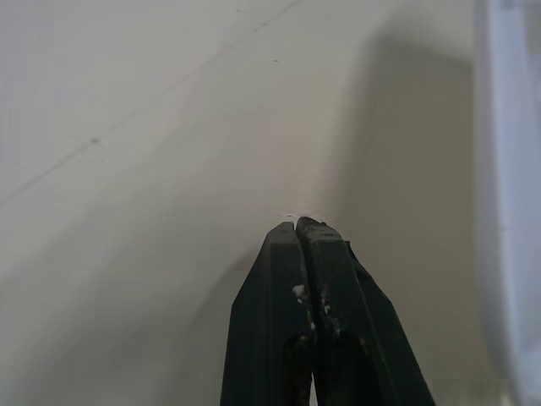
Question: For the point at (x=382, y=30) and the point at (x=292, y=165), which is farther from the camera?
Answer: The point at (x=382, y=30) is farther.

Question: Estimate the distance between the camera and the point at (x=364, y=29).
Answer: The camera is 209 mm from the point at (x=364, y=29).

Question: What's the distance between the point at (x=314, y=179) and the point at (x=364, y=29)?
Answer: Just about 129 mm.

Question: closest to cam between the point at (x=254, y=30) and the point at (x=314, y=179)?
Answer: The point at (x=314, y=179) is closer to the camera.

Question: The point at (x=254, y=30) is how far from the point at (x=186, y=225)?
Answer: approx 135 mm

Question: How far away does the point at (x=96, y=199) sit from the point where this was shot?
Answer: 131 mm or so.

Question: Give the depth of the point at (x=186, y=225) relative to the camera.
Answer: Depth: 125 mm.

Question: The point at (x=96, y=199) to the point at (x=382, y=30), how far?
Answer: It's about 193 mm.

